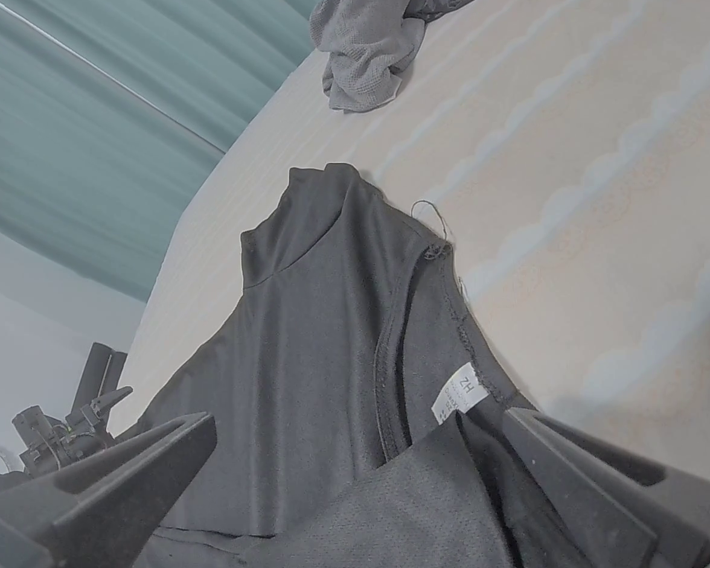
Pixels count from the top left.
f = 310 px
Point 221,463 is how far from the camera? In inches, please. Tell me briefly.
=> In camera coordinates, point 221,463 has a depth of 9.8 inches.
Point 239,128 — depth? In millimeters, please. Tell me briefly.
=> The depth of point 239,128 is 1499 millimeters.
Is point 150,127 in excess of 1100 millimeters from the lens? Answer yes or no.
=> Yes
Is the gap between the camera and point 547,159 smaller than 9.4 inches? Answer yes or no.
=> Yes
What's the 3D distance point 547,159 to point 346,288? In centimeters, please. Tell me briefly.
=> The distance of point 547,159 from point 346,288 is about 14.8 centimeters.
